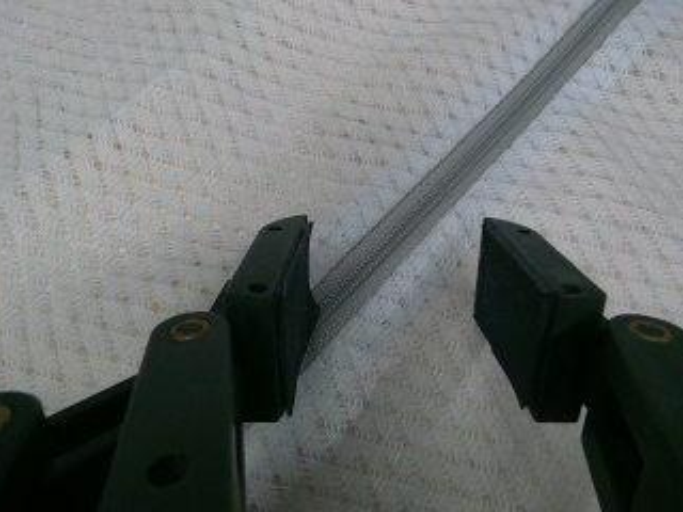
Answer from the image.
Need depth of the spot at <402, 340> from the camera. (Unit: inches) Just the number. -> 4.3
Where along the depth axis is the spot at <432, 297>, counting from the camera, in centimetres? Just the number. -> 10.8
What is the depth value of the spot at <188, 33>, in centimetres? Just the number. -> 13.7
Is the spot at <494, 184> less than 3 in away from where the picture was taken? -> Nope
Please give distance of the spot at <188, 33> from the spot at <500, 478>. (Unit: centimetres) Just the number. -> 14.4
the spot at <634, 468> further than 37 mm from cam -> Yep
